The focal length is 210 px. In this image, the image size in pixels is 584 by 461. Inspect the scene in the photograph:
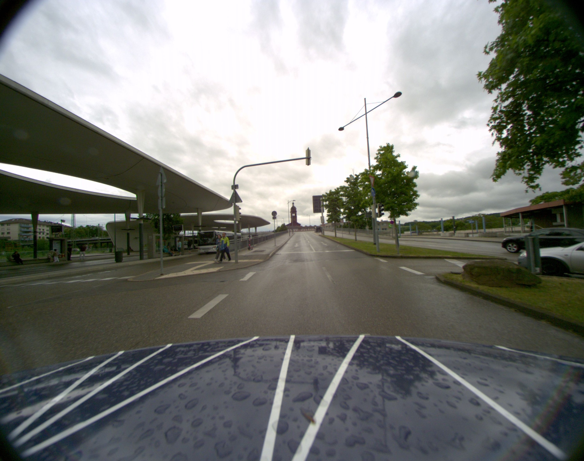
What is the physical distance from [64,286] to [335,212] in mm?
29378

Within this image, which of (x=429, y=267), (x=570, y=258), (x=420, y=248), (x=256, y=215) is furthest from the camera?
(x=256, y=215)

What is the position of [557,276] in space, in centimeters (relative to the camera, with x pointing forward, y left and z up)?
(612, -788, -129)

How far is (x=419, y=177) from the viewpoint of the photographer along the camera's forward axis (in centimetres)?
1461

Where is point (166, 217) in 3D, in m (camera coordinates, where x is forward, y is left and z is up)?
(37.30, 23.09, 2.77)

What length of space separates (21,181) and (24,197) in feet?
14.1

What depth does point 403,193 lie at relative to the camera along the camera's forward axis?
14358 mm

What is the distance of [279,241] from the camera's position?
29533 millimetres

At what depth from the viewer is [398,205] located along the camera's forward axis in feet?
46.4

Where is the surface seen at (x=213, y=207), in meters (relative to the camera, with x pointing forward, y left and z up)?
(30.88, 11.92, 3.83)

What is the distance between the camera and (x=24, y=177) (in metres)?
17.4

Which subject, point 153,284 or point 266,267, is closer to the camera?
point 153,284

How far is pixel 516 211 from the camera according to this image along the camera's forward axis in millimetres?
24690

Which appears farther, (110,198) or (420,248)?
(110,198)

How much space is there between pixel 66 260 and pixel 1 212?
16.0 meters

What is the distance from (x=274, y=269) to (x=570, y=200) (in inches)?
940

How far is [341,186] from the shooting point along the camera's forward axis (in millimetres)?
24131

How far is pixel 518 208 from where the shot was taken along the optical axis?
79.1ft

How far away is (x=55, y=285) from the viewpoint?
878 centimetres

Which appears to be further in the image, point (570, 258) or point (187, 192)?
point (187, 192)

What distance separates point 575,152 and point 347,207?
18.4 meters

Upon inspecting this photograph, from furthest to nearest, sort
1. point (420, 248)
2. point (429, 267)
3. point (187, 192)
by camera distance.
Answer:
point (187, 192)
point (420, 248)
point (429, 267)

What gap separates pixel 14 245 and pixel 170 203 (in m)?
13.0
